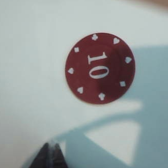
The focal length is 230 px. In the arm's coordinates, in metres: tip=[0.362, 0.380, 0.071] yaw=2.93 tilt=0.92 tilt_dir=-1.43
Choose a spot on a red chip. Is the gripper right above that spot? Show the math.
Red chip: pixel (100, 67)
Where the gripper would land: (79, 140)
Error right in the picture ≈ 0.012 m
Error up in the picture ≈ 0.037 m
Picture right, in the arm's axes = (cos(yaw), sin(yaw)) = (cos(2.93), sin(2.93)) = (-0.978, 0.210)
Picture up, in the arm's axes = (-sin(yaw), cos(yaw)) = (-0.210, -0.978)
Move = error right · picture right + error up · picture up = 0.012 · (-0.978, 0.210) + 0.037 · (-0.210, -0.978) = (-0.020, -0.034) m
New position = tip + move = (0.362, 0.380) + (-0.020, -0.034) = (0.342, 0.346) m
Distance to move = √((-0.020)² + (-0.034)²) = 0.039 m
Lined up (within 0.02 m)? 0.039 ≥ 0.02, so no
